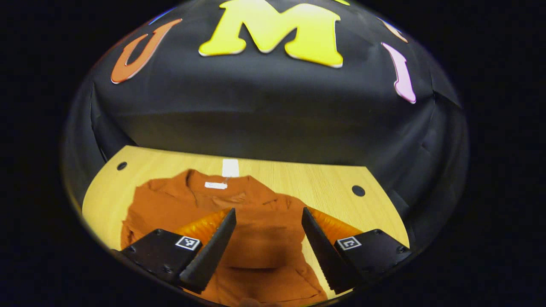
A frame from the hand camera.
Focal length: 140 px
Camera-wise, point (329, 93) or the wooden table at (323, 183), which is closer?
point (329, 93)

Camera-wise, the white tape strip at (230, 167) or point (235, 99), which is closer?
point (235, 99)

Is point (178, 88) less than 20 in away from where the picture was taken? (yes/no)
yes

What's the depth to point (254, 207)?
28.8 cm

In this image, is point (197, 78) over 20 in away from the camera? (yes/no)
no

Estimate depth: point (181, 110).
31.4 cm

